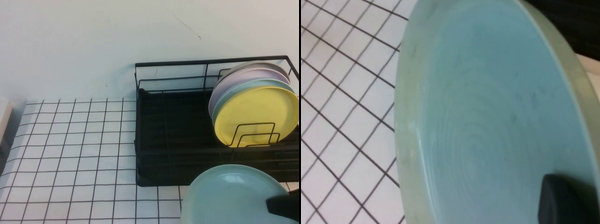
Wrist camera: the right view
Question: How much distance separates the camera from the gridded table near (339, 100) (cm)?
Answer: 34.7 cm

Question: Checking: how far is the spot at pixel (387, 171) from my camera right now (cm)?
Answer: 29.2 cm

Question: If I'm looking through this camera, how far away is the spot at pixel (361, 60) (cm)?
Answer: 35.8 cm

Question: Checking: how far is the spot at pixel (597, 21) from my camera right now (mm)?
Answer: 257 mm

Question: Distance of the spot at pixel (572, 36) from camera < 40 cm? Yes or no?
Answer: yes

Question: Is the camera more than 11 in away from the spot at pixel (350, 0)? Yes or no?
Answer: yes

